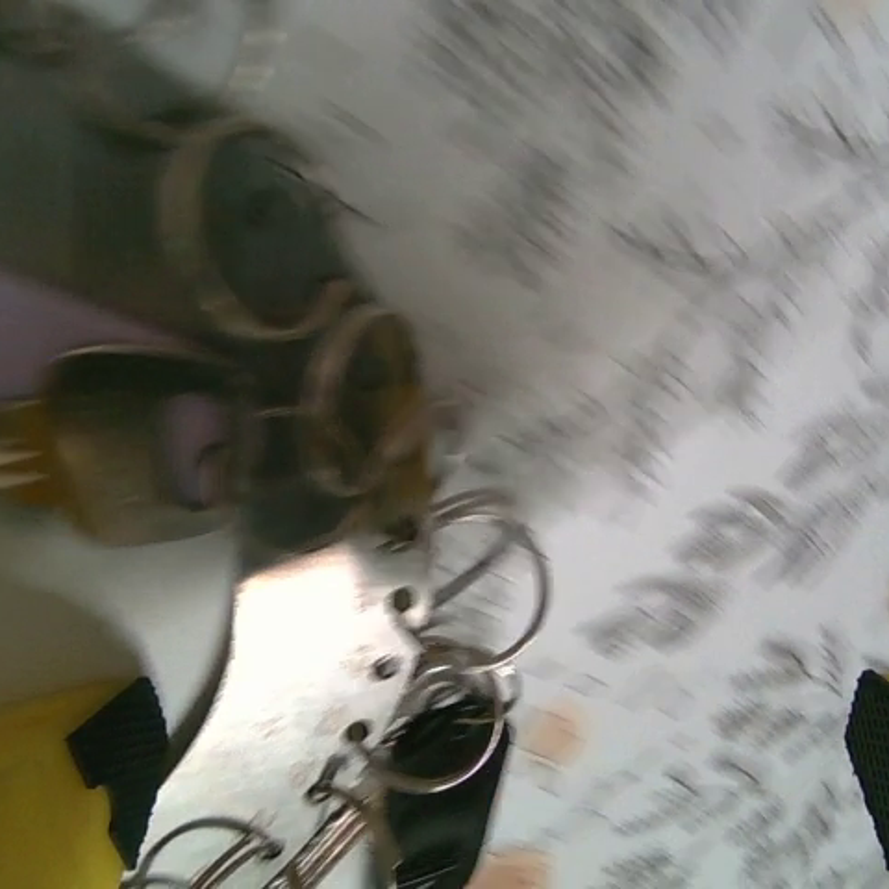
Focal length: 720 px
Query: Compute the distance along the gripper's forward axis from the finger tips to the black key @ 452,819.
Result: Approx. 15 millimeters.
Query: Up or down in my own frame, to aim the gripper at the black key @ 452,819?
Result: Down.
